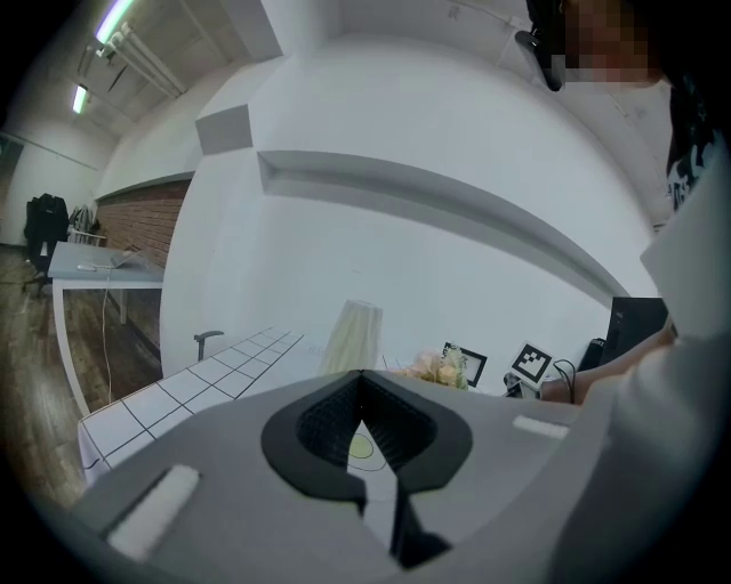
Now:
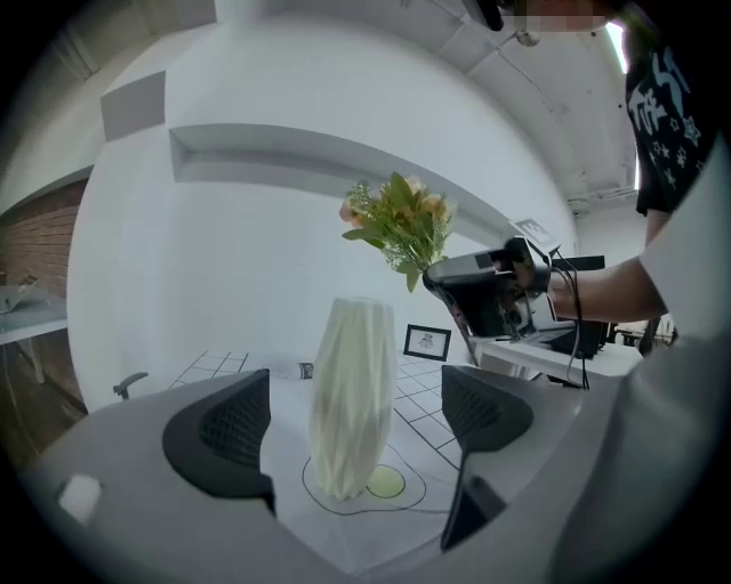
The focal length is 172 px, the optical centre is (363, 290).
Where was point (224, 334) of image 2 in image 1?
[291, 317]
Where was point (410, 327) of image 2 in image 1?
[447, 346]
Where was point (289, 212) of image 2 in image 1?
[357, 227]
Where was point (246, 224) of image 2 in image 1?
[321, 233]
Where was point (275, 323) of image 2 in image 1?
[332, 316]
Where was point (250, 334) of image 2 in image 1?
[311, 321]
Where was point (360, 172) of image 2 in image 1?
[423, 193]
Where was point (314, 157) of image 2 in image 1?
[382, 180]
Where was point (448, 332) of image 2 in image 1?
[483, 358]
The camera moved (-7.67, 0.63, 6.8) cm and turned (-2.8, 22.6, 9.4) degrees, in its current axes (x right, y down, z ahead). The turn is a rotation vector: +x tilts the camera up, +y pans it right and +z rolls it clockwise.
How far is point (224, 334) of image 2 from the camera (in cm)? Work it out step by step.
In image 1: (291, 317)
Lens distortion: too large to triangulate
Depth by eye ~ 50.9 cm
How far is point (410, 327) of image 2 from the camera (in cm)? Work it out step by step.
In image 1: (447, 346)
Lens distortion: too large to triangulate
Depth by eye ~ 59.2 cm
